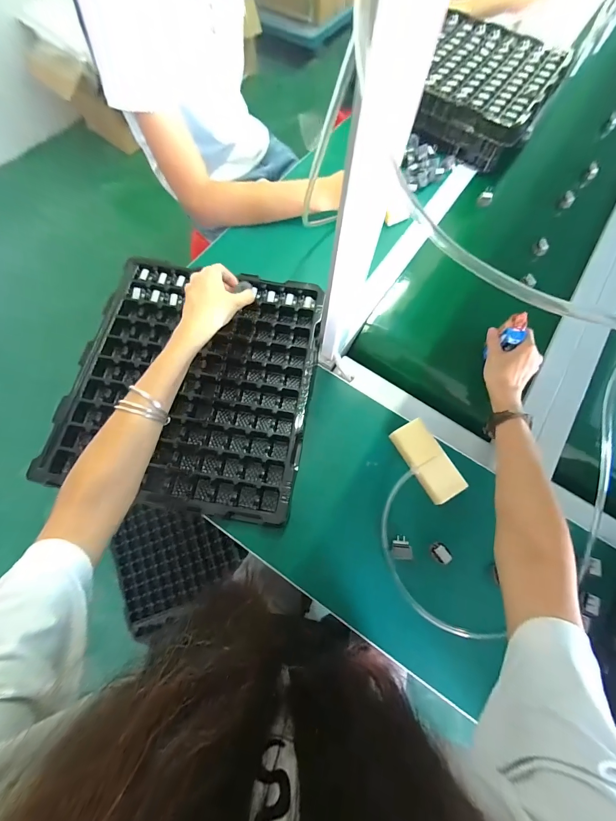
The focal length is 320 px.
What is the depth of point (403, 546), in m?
0.431
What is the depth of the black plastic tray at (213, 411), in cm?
50.7
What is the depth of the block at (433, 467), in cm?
48.3
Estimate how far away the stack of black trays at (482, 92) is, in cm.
75.9
